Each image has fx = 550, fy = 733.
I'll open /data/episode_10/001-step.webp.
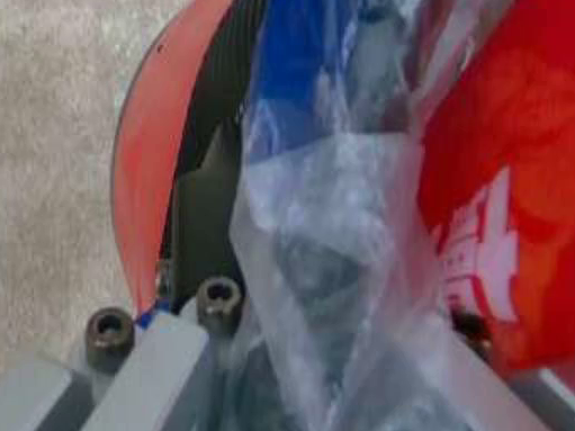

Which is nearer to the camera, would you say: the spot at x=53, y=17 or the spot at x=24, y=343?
spot at x=24, y=343
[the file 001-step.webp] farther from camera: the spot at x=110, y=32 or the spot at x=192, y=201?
spot at x=110, y=32
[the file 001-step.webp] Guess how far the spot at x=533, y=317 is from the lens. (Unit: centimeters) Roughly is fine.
10
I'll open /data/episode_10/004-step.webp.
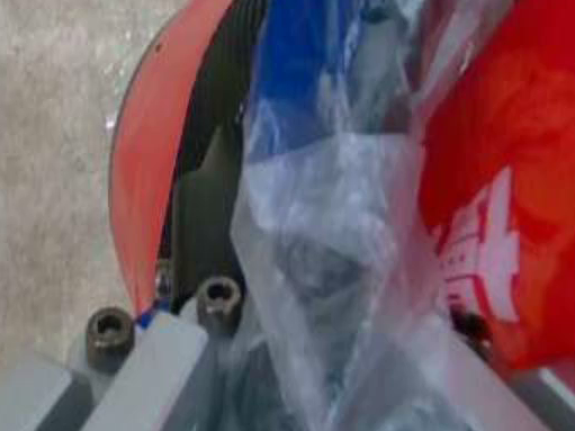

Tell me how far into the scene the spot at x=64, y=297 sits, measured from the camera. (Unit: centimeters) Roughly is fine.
48
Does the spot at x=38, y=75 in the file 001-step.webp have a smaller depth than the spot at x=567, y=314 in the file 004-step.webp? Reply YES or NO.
NO
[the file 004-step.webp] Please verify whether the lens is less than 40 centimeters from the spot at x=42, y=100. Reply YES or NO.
NO
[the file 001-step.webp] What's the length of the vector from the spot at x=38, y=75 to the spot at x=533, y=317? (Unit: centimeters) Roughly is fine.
51
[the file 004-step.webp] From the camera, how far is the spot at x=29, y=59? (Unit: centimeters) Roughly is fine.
51
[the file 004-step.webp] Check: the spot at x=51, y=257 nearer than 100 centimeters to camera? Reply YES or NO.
YES
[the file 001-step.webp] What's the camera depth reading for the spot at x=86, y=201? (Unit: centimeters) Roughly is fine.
51
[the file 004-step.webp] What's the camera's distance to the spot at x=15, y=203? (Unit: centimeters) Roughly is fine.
48
